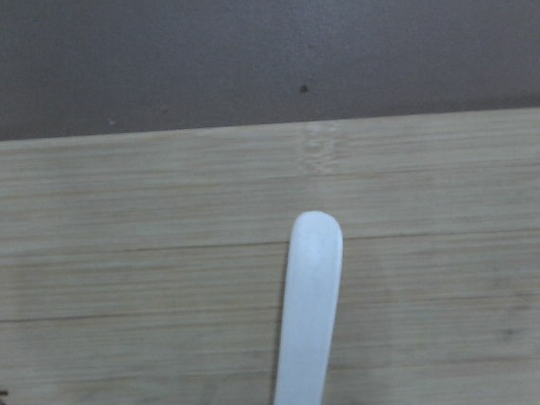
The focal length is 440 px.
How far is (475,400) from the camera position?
0.501 feet

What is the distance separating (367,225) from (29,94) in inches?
5.42

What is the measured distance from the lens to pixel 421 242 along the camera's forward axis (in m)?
0.152

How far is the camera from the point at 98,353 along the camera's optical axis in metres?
0.152

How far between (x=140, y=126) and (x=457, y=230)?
0.122 m

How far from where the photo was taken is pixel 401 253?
15.2 centimetres

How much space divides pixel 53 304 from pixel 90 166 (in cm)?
5.1

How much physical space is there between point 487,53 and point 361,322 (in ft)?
0.370

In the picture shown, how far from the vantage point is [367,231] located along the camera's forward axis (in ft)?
0.500

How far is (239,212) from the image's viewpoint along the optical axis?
0.499ft

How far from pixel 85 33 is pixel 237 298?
0.117 metres

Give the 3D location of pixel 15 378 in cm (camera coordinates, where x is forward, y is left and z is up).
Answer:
(15.2, 9.0, -6.2)

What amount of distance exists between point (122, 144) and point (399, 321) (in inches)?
4.50

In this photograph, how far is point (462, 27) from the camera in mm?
168

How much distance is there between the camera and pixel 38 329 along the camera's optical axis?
15.2cm

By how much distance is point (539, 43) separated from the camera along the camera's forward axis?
16.8 centimetres

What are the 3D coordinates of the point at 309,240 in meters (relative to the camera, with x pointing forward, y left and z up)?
(0.148, -0.013, -0.013)

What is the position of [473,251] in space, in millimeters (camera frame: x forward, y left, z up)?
(152, -70, -17)
